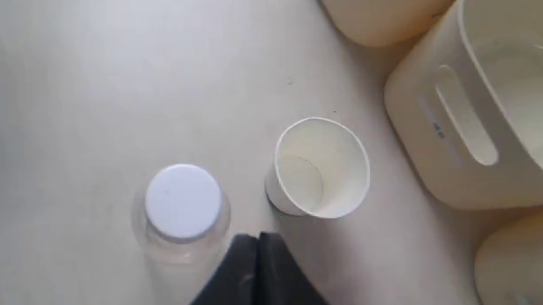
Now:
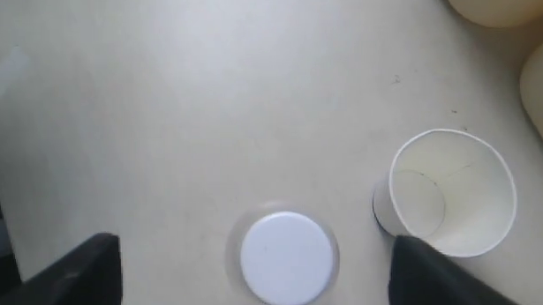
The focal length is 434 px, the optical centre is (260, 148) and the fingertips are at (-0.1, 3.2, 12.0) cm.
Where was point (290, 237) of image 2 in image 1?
[188, 183]
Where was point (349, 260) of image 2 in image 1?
[240, 227]
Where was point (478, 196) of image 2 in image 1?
[345, 174]
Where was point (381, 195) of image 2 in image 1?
[271, 174]
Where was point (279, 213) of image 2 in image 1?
[178, 165]
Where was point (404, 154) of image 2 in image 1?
[288, 137]
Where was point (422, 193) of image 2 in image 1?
[305, 176]
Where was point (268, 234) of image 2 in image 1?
[170, 180]
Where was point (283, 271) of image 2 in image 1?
[181, 209]
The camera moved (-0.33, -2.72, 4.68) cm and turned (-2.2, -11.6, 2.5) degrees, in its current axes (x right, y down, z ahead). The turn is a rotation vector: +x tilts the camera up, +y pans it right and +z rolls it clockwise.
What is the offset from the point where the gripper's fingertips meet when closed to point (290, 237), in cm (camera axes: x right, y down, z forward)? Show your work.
Same point in image 1: (188, 183)
Lens distortion: small
Corrected for the turn = (188, 183) rotated by (2.2, 11.6, -2.5) degrees = (278, 167)
Parallax in y = 167 - 237 = -70 px
Pixels from centre = 167 - 148 = 19 px
Depth = (focal length * move down - pixels from centre * move ahead) / parallax = (434 * (-2.72) - 19 * 4.68) / (-70) = (-1180.48 - 88.92) / (-70) = -1269.4 / (-70) = 18.1 cm
Right of the camera = (x - centre x) * depth / focal length = (290 - 260) * 18.1 / 434 = 1.3 cm
Down from the camera = (y - centre y) * depth / focal length = (237 - 148) * 18.1 / 434 = 3.7 cm
From the fingertips = (right, down, depth) - fingertips = (1.3, 3.7, 18.1) - (-0.1, 3.2, 12.0) = (1.4, 0.5, 6.1) cm
Would the fingertips close on that exact spot? no
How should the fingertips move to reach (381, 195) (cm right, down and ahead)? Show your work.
Same point in image 1: (271, 174)
Lens distortion: small
Corrected for the turn = (271, 174) rotated by (2.2, 11.6, -2.5) degrees = (361, 155)
Parallax in y = 155 - 195 = -40 px
Pixels from centre = 155 - 148 = 7 px
Depth = (focal length * move down - pixels from centre * move ahead) / parallax = (434 * (-2.72) - 7 * 4.68) / (-40) = (-1180.48 - 32.76) / (-40) = -1213.24 / (-40) = 30.3 cm
Right of the camera = (x - centre x) * depth / focal length = (381 - 260) * 30.3 / 434 = 8.4 cm
Down from the camera = (y - centre y) * depth / focal length = (195 - 148) * 30.3 / 434 = 3.3 cm
From the fingertips = (right, down, depth) - fingertips = (8.4, 3.3, 30.3) - (-0.1, 3.2, 12.0) = (8.5, 0.1, 18.3) cm
Would the fingertips close on that exact spot? no
